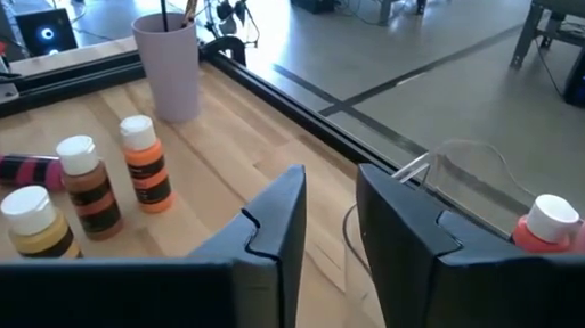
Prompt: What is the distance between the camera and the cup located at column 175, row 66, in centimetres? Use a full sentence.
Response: The cup located at column 175, row 66 sits 46.3 centimetres from the camera.

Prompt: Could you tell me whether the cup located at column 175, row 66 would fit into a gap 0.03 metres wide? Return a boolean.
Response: false

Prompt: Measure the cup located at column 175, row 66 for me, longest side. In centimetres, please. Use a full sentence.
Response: The span of the cup located at column 175, row 66 along its longest direction is 14.6 centimetres.

